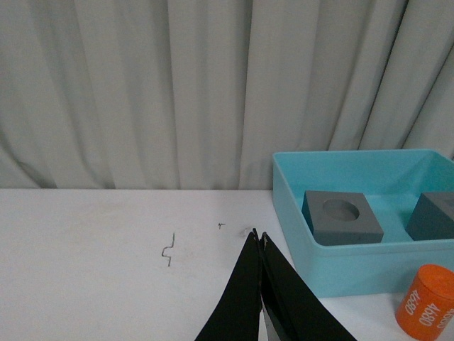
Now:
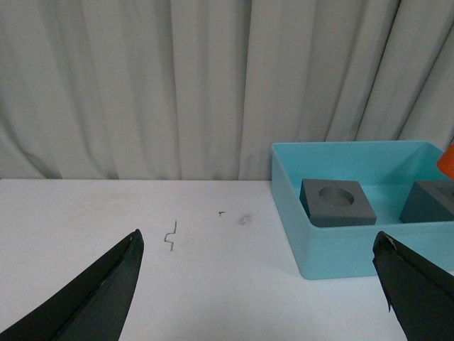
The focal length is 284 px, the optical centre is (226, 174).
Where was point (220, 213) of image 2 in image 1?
[219, 225]
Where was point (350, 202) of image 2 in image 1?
[356, 217]
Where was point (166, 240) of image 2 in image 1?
[163, 254]
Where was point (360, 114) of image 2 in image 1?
[364, 122]
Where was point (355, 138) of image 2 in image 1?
[358, 147]
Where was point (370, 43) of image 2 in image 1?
[375, 49]
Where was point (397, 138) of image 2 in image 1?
[402, 145]
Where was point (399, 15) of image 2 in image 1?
[406, 20]
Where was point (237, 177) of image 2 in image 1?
[238, 187]
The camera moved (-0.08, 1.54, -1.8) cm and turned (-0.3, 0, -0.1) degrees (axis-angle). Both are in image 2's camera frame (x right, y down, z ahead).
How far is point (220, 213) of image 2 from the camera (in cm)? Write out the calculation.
In image 1: (219, 225)
Lens distortion: small
Corrected for the turn = (219, 225) rotated by (0.3, 0, 0.1) degrees = (219, 223)
Disparity in y = 223 - 213 = 10 px
Pixels from centre = 223 - 174 = 49 px
Depth = (focal length × move down - pixels from centre × move ahead) / disparity = (284 × 1.54 - 49 × (-1.8)) / 10 = (437.36 - (-88.2)) / 10 = 525.56 / 10 = 52.6 cm
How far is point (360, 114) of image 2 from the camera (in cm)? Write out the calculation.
In image 1: (364, 122)
Lens distortion: small
Corrected for the turn = (364, 122) rotated by (0.3, 0, 0.1) degrees = (364, 121)
Disparity in y = 121 - 114 = 7 px, too small to triangulate
Estimated depth ≈ 52.6 cm
